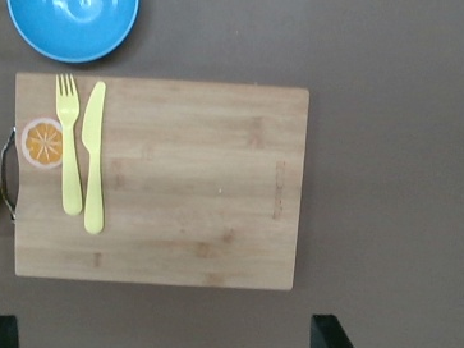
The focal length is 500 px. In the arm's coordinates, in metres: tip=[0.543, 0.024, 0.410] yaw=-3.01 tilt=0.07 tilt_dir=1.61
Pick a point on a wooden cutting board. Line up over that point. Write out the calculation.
Wooden cutting board: at (202, 159)
Spot straight below the gripper: (190, 139)
Offset right in the picture ≈ 0.013 m
Offset up in the picture ≈ -0.024 m
Picture right, in the arm's axes = (cos(yaw), sin(yaw)) = (cos(-3.01), sin(-3.01)) = (-0.991, -0.131)
Picture up, in the arm's axes = (-sin(yaw), cos(yaw)) = (0.131, -0.991)
Move = offset right · picture right + offset up · picture up = 0.013 · (-0.991, -0.131) + (-0.024) · (0.131, -0.991) = (-0.016, 0.022) m
Goal = tip + move = (0.543, 0.024) + (-0.016, 0.022) = (0.527, 0.046) m
Distance to move = √((-0.016)² + 0.022²) = 0.027 m
Lined up before the move (within 0.02 m)? 0.027 ≥ 0.02, so no
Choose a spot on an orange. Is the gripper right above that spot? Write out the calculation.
Orange: at (41, 138)
Spot straight below the gripper: (190, 139)
Offset right in the picture ≈ -0.168 m
Offset up in the picture ≈ 0.005 m
Picture right, in the arm's axes = (cos(yaw), sin(yaw)) = (cos(-3.01), sin(-3.01)) = (-0.991, -0.131)
Picture up, in the arm's axes = (-sin(yaw), cos(yaw)) = (0.131, -0.991)
Move = offset right · picture right + offset up · picture up = -0.168 · (-0.991, -0.131) + 0.005 · (0.131, -0.991) = (0.167, 0.017) m
Goal = tip + move = (0.543, 0.024) + (0.167, 0.017) = (0.710, 0.041) m
Distance to move = √(0.167² + 0.017²) = 0.168 m
Lined up (within 0.02 m)? 0.168 ≥ 0.02, so no
